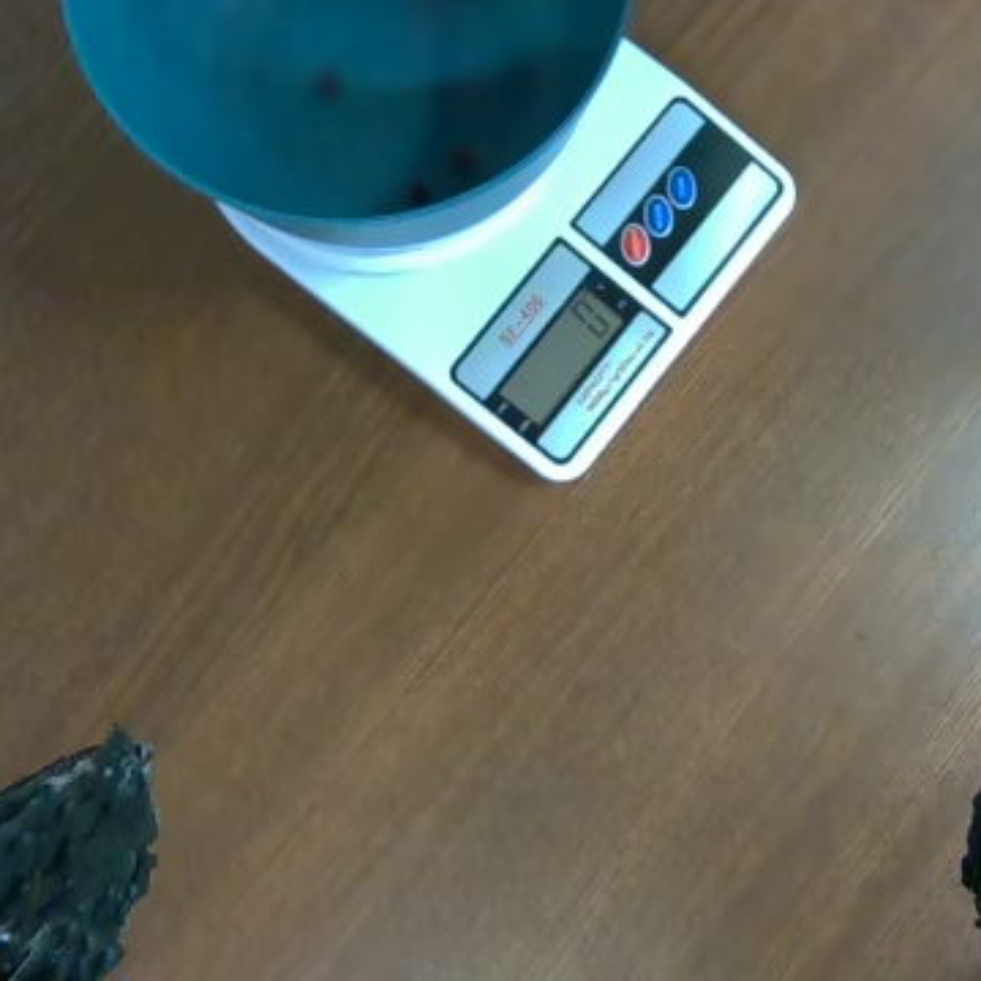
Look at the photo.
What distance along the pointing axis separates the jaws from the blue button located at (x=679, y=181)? About 11.2 in.
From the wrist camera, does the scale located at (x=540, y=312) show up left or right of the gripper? Left.
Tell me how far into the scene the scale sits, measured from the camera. About 13.0 in.
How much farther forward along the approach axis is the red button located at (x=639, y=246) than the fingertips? About 10.7 in.
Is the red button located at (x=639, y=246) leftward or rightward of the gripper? Right.
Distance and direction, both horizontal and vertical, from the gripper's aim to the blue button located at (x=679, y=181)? Right: 1.6 in, then up: 1.2 in.
